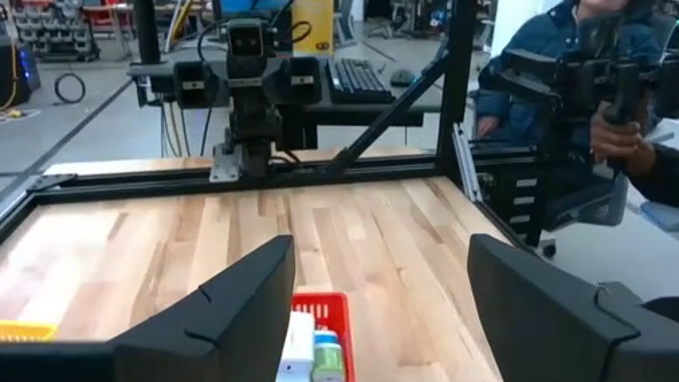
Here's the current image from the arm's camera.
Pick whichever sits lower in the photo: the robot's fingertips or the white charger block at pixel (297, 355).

the white charger block at pixel (297, 355)

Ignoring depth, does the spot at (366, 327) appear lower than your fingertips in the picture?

yes

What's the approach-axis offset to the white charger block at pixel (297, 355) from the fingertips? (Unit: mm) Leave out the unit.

173

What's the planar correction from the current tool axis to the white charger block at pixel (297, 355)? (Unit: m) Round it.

0.05 to the left, 0.19 down

